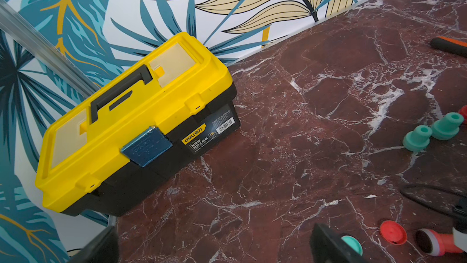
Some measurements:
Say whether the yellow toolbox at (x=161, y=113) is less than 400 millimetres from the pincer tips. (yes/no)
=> yes
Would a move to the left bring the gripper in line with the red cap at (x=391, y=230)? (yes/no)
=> no
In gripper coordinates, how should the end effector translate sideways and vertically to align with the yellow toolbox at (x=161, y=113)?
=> It's 85 millimetres to the left and 44 millimetres down.
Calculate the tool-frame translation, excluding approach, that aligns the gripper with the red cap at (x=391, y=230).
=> The alignment correction needed for the red cap at (x=391, y=230) in the gripper frame is 236 millimetres to the right and 153 millimetres down.
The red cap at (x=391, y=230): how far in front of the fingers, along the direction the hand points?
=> Around 110 millimetres to go.
